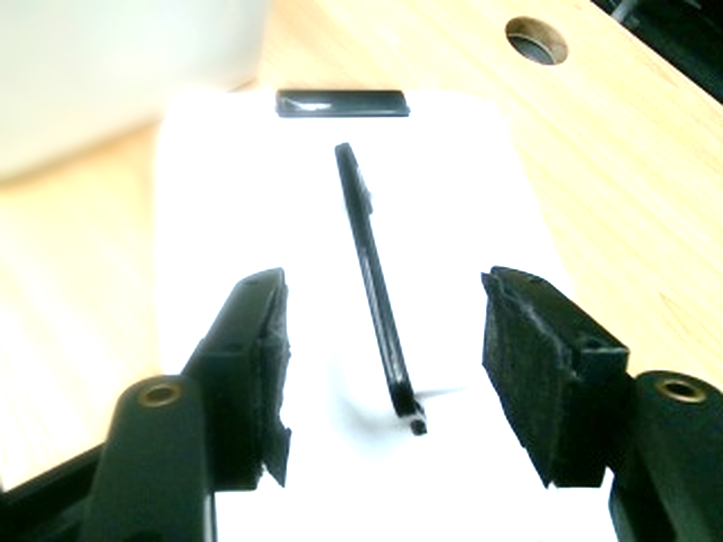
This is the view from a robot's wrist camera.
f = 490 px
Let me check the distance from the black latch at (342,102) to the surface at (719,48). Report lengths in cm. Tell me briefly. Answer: About 181.5 cm.
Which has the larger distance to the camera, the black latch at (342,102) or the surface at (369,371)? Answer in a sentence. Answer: The black latch at (342,102) is deeper.
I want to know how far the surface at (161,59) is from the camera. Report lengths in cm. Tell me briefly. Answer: Close to 22.0 cm.
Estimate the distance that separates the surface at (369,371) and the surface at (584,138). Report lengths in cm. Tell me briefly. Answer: About 23.0 cm apart.
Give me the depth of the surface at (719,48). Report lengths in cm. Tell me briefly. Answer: 154.8 cm from the camera.
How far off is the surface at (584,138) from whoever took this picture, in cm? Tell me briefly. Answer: Somewhere near 32.3 cm.
